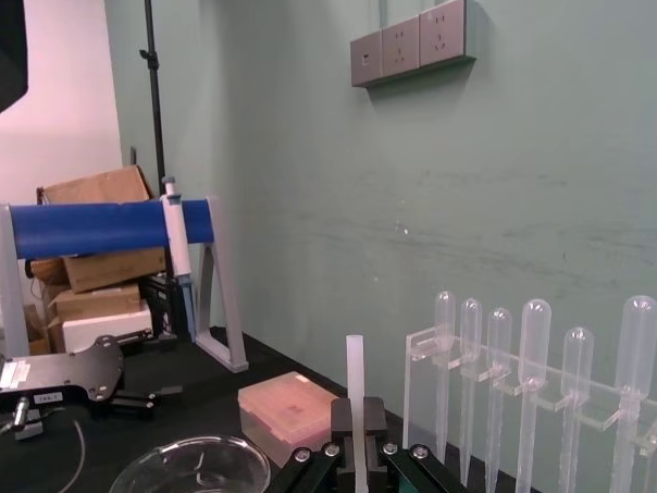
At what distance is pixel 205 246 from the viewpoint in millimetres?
702

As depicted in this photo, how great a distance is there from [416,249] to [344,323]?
11.84 inches

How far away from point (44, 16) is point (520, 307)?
2.576 m

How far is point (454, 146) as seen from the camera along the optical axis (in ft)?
2.423

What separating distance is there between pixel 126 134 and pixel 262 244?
1459mm

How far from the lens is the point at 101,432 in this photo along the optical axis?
514 mm

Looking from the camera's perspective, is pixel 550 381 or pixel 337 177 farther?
pixel 337 177

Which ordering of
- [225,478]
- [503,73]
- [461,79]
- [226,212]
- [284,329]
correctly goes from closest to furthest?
[225,478], [503,73], [461,79], [284,329], [226,212]

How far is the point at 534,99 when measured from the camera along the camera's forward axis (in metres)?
0.624

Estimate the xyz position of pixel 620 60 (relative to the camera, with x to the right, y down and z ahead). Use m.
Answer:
(0.367, -0.234, 0.538)

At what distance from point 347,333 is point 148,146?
5.064ft

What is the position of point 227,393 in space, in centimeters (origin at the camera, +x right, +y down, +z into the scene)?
(-14.4, 21.0, 60.6)

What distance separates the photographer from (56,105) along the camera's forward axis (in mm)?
2213

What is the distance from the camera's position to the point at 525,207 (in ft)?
2.139

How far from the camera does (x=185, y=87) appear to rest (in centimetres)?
159.0

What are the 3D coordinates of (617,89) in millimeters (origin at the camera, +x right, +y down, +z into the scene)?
(367, -199, 544)

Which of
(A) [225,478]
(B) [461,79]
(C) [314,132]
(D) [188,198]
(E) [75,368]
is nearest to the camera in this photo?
(A) [225,478]

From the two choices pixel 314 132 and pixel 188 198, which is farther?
pixel 188 198

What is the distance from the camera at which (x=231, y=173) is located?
1390mm

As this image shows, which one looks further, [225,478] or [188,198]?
[188,198]

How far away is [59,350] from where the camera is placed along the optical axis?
155.1 centimetres

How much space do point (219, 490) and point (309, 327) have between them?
0.846 metres

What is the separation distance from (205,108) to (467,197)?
107.3 cm
